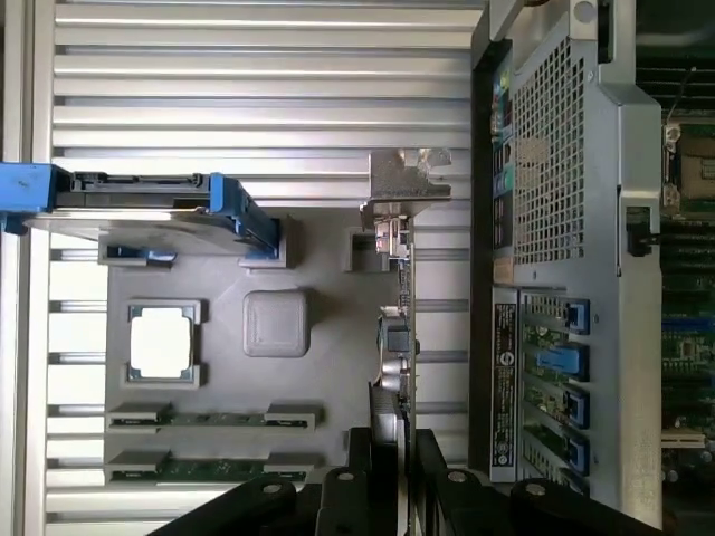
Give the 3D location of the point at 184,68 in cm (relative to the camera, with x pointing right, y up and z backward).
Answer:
(-13.5, 16.1, -34.4)

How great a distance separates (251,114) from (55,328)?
22.5 cm

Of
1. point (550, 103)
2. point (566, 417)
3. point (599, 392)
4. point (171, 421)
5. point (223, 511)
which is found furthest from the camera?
point (171, 421)

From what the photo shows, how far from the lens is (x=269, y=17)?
1.134 feet

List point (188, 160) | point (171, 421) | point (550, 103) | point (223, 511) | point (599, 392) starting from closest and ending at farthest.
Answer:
point (223, 511), point (599, 392), point (550, 103), point (171, 421), point (188, 160)

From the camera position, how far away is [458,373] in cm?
34.0

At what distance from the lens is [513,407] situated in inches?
12.59

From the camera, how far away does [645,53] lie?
12.75 inches

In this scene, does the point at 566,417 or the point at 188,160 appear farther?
the point at 188,160

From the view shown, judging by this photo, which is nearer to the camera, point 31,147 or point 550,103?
point 550,103

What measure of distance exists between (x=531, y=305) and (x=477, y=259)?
4.9cm

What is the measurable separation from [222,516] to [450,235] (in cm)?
28.7

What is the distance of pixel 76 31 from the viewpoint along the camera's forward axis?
1.124 ft

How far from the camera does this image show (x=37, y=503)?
331 mm

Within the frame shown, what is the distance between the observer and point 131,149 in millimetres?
341

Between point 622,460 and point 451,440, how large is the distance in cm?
18.2

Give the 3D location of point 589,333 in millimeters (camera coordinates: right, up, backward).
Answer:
(101, -26, -190)

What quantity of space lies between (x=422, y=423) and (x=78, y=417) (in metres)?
0.26

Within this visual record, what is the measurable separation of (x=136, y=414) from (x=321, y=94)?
27.4 cm

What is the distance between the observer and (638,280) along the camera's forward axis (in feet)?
0.55

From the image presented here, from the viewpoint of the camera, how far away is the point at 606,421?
17.7 cm

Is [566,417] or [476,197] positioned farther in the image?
[476,197]

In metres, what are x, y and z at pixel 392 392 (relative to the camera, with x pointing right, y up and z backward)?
(0.012, -0.038, -0.142)
